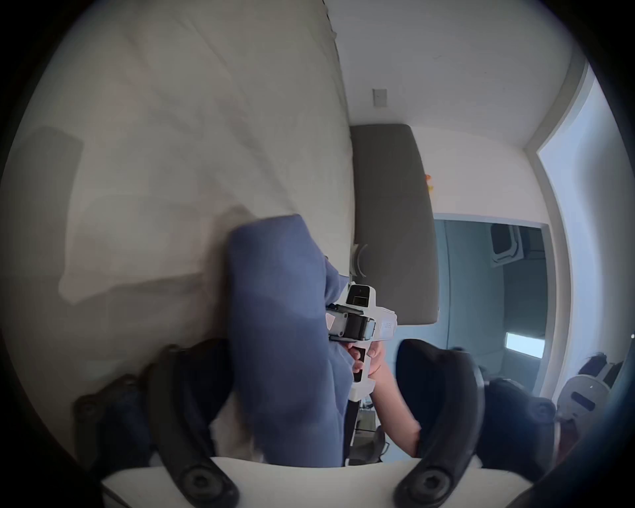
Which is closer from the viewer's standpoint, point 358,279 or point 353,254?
point 353,254

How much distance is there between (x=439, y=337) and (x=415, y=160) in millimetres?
2892

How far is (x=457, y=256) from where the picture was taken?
2.797 meters

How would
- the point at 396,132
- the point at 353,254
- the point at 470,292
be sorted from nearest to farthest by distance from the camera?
the point at 353,254
the point at 396,132
the point at 470,292

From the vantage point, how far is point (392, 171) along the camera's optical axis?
3.612 ft

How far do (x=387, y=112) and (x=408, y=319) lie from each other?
4.835ft

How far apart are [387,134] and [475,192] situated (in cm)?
78.5

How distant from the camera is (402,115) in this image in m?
1.126

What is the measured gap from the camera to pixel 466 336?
2.453 meters

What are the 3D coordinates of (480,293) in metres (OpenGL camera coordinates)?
(2.965, -0.698, -2.546)

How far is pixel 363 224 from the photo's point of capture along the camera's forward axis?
1068mm

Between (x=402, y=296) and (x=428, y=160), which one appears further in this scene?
(x=428, y=160)

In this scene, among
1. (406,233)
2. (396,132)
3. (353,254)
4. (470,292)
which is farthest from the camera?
(470,292)

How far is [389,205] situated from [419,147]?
2.113ft

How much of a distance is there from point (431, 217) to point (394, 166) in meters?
0.424

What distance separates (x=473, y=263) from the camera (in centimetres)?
269.2

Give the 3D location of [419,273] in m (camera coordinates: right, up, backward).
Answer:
(0.557, -0.099, -0.934)

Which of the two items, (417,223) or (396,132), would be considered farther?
(396,132)

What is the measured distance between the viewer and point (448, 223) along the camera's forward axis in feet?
9.724

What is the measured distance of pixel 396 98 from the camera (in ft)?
3.214

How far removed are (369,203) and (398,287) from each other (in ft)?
1.721

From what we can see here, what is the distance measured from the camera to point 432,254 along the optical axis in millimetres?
936

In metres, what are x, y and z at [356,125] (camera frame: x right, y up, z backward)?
(0.308, 1.047, -1.270)
